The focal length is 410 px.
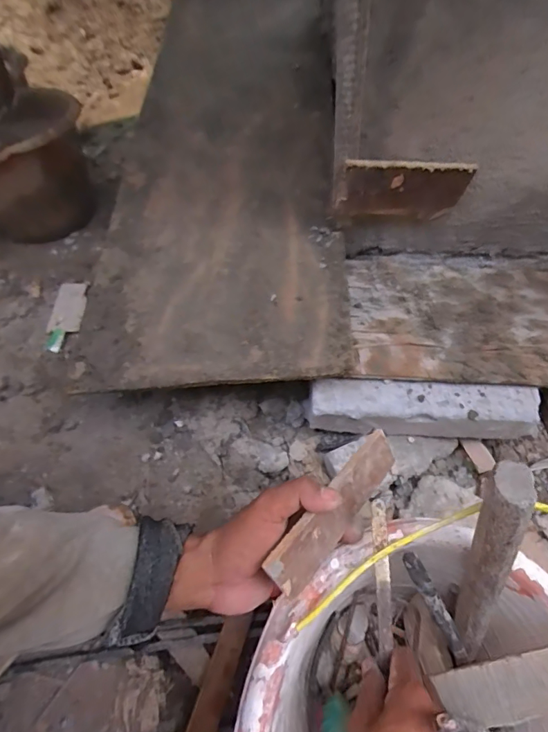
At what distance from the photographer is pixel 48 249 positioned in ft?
2.440

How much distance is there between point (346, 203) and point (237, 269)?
7.02 inches

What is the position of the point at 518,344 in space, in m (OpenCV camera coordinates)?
(0.344, -0.031, 0.553)

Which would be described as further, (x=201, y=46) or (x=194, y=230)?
(x=201, y=46)

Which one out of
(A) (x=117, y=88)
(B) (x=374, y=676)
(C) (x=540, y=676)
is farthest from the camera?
(A) (x=117, y=88)

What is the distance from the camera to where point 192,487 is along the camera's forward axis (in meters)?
0.591

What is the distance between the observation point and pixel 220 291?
0.586 metres

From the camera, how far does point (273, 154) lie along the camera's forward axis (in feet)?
2.278

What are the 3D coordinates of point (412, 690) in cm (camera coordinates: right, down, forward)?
(10.1, 23.4, 29.5)

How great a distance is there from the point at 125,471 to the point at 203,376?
8.18 inches

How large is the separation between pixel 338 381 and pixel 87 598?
0.361 m

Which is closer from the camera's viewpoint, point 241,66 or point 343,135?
point 343,135

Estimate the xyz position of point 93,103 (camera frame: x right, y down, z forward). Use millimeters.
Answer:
(-418, -613, 980)

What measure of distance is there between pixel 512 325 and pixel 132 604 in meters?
0.571

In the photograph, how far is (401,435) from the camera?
57.9cm

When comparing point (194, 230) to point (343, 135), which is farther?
point (194, 230)

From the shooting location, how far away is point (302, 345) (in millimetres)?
525

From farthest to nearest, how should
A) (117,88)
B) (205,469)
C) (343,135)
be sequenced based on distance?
(117,88), (205,469), (343,135)

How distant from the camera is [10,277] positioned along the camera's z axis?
0.762 m

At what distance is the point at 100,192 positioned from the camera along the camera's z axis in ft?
2.530

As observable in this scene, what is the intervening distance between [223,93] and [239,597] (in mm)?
874

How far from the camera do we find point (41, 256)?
74.8 centimetres

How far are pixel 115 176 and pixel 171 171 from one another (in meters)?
0.229
